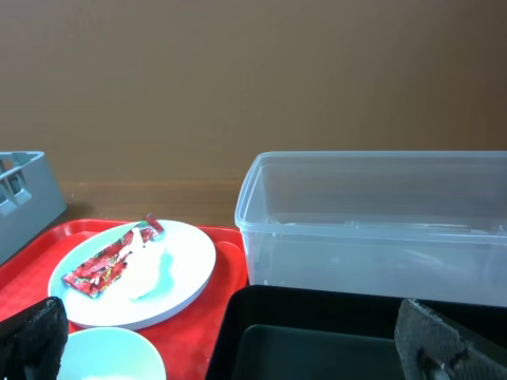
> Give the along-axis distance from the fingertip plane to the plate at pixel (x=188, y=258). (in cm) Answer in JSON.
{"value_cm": 26.8}
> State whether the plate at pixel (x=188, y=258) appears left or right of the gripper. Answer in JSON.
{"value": "left"}
